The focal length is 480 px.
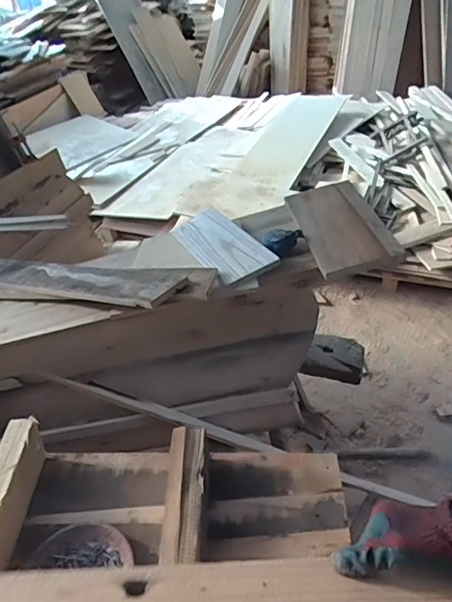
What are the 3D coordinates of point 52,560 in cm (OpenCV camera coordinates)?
(-27.7, 41.5, 76.6)

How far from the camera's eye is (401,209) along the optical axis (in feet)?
8.430

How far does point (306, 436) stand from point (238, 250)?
0.984 metres

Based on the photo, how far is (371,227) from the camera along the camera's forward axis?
101.2cm

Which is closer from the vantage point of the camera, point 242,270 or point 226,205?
point 242,270

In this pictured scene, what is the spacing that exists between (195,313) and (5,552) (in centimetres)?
53.4

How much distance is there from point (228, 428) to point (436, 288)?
146.6 centimetres

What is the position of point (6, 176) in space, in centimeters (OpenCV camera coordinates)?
(-79.4, -45.2, 173.8)

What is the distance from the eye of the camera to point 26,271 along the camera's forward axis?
118.2cm

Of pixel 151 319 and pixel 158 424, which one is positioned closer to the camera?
pixel 151 319

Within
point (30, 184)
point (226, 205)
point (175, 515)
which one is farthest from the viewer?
point (226, 205)

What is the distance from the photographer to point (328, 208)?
3.644 ft

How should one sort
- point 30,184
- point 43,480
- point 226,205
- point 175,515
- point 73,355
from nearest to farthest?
point 175,515 < point 43,480 < point 73,355 < point 30,184 < point 226,205

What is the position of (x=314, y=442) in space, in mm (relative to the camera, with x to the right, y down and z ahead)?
(325, 522, 1768)

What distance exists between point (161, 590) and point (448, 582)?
0.924 feet

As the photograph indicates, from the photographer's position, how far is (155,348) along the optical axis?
1.056m

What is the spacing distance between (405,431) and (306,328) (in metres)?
0.914

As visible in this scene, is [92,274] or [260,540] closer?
[260,540]

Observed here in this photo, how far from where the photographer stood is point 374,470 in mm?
1629

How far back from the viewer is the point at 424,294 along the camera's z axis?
2231 millimetres

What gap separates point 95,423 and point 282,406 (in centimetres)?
44.8

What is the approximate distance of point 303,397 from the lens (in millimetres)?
1873

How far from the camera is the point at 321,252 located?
1008mm
